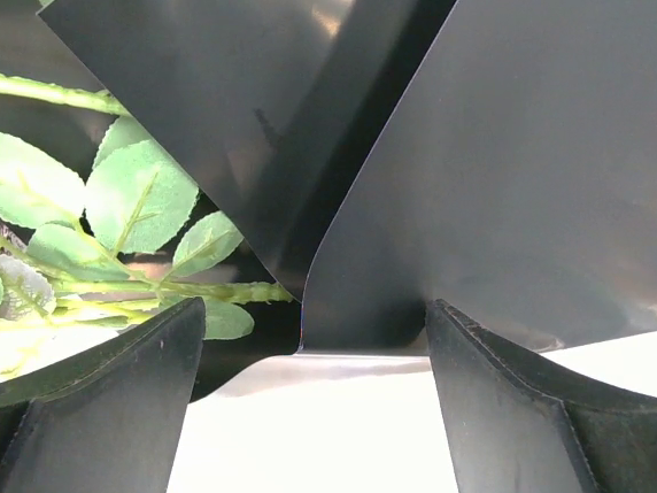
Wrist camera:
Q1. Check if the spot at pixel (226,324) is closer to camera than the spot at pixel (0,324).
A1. Nope.

